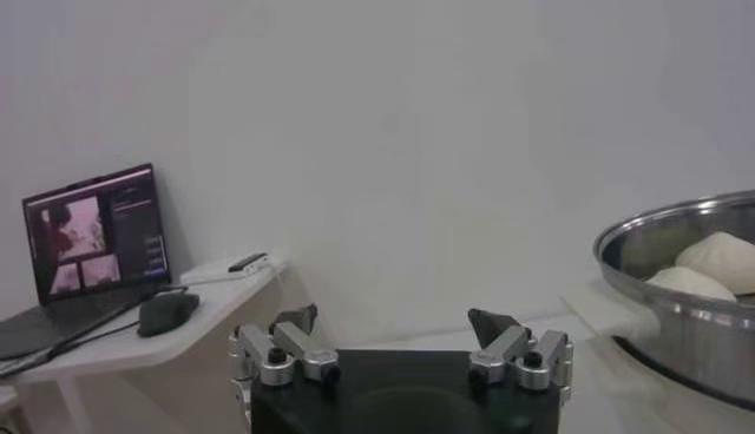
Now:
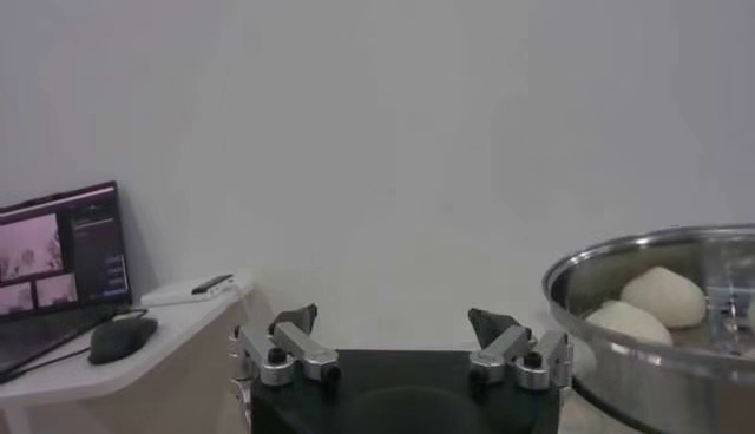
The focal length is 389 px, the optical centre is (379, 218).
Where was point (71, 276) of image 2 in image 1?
[113, 257]
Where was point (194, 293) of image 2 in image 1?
[230, 271]
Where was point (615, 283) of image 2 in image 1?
[669, 251]
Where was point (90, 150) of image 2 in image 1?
[126, 133]
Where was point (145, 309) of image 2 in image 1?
[185, 287]
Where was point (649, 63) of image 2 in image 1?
[705, 17]
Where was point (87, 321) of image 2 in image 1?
[131, 299]
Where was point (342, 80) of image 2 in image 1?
[373, 53]
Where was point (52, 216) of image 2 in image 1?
[93, 199]
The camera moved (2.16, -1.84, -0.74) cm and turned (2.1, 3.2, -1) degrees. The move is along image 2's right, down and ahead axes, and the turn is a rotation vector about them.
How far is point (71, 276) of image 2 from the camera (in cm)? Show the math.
In image 1: (113, 257)
Lens distortion: small
With the camera's turn undone = (113, 257) rotated by (-2.1, -3.2, 1) degrees = (78, 268)
Parallax in y = 268 - 276 = -8 px, too small to triangulate
Estimated depth ≈ 80.7 cm
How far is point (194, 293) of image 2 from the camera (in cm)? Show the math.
In image 1: (230, 271)
Lens distortion: small
With the camera's turn undone = (230, 271) rotated by (-2.1, -3.2, 1) degrees = (203, 284)
Parallax in x = 203 - 194 = 9 px, too small to triangulate
Estimated depth ≈ 70.0 cm
